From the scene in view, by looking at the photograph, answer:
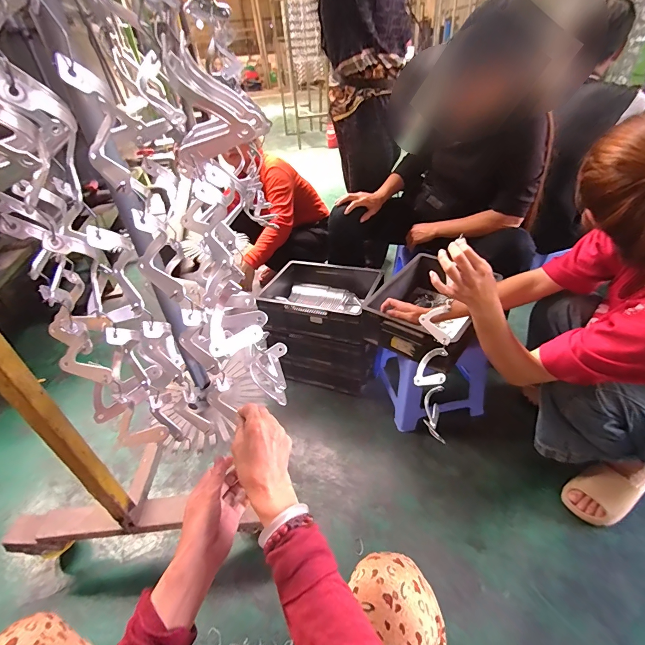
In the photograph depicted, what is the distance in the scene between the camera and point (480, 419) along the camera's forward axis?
1.04 metres

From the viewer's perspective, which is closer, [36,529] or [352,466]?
[36,529]

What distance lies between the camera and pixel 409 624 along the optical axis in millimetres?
402

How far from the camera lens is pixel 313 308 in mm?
1012

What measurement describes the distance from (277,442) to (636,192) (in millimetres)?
628

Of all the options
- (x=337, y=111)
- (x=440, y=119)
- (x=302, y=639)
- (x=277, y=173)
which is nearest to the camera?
(x=302, y=639)

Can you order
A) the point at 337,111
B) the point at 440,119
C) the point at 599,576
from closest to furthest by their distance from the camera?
1. the point at 599,576
2. the point at 440,119
3. the point at 337,111

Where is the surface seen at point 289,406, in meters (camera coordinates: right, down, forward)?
(-0.108, 0.274, 1.156)

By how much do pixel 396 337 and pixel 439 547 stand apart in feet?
1.56

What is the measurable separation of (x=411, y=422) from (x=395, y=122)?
3.108 feet

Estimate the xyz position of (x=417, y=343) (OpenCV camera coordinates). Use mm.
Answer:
(232, 51, 859)

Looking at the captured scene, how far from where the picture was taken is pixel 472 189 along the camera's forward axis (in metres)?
1.03

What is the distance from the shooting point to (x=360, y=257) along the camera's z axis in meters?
1.45

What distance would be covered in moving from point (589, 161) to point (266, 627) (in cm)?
103.0

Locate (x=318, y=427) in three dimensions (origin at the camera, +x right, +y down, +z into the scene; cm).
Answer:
(-1.2, 32.0, 107.7)

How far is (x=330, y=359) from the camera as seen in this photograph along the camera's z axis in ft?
3.62

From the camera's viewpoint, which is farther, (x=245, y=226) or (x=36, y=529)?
(x=245, y=226)

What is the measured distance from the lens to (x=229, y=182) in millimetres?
406

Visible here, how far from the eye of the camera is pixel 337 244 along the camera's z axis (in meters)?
1.41

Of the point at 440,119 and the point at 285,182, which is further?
the point at 285,182

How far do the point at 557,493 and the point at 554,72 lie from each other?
1036mm

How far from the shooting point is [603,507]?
2.550ft

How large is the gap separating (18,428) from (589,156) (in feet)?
5.36
